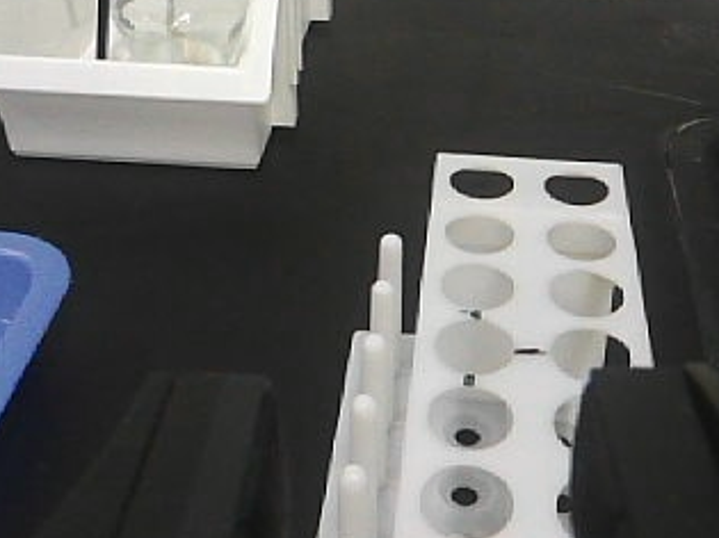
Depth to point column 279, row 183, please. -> I'd say 57.1cm.
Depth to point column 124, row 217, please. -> I'd say 54.7cm.
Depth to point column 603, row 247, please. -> I'd say 36.7cm.
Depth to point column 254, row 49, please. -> I'd say 52.9cm.
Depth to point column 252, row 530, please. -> I'd say 9.9cm.
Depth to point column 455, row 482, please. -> I'd say 29.1cm.
